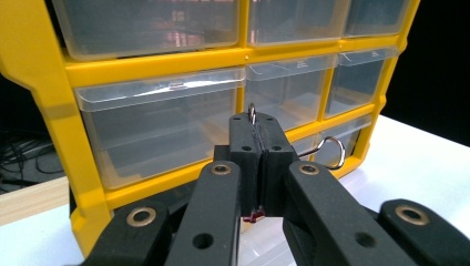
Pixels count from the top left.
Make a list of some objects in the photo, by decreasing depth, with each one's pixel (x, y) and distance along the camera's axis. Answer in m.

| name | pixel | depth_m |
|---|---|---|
| clear plastic drawer | [348, 132] | 0.332 |
| clear plastic drawer | [357, 74] | 0.296 |
| clear plastic drawer | [366, 17] | 0.255 |
| clear plastic drawer | [289, 91] | 0.244 |
| clear plastic drawer | [282, 21] | 0.198 |
| clear plastic drawer | [142, 129] | 0.173 |
| yellow drawer cabinet | [133, 99] | 0.152 |
| clear plastic drawer | [91, 29] | 0.136 |

